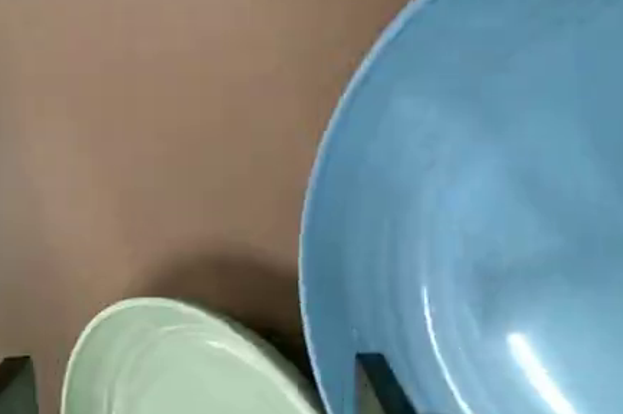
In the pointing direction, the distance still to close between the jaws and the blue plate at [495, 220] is 1.2 centimeters.
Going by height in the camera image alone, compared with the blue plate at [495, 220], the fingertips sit lower.
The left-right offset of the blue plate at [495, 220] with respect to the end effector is 8.6 centimeters to the right.
